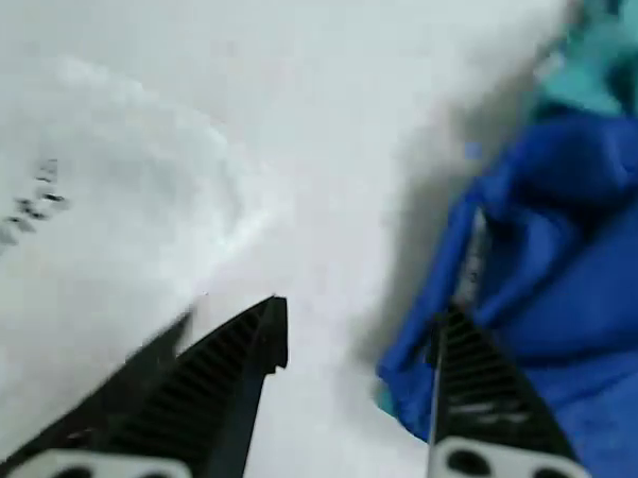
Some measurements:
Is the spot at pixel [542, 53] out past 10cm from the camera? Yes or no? Yes
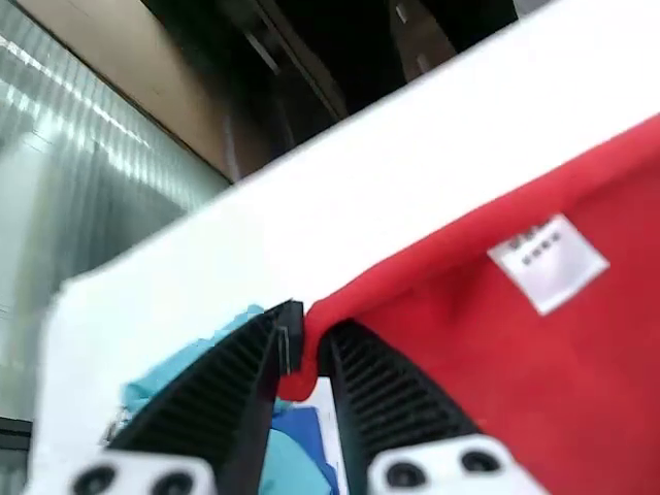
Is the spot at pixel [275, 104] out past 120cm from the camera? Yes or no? Yes
